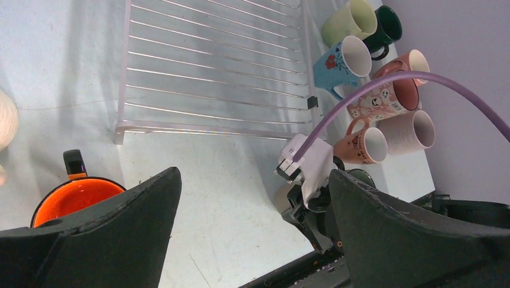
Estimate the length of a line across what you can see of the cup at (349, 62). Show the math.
Actual size ≈ 11.5 cm
Opposite edges: (320, 87), (366, 48)
Size in pixels = √((366 − 320)² + (87 − 48)²) = 60 px
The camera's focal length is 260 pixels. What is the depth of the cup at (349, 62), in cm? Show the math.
Distance = focal length × actual size ÷ size in pixels = 260 × 11.5 ÷ 60 = 49.8 cm
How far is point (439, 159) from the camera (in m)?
0.746
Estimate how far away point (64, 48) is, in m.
0.339
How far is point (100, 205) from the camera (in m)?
0.091
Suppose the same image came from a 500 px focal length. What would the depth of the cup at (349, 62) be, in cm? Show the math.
Distance = focal length × actual size ÷ size in pixels = 500 × 11.5 ÷ 60 = 95.8 cm
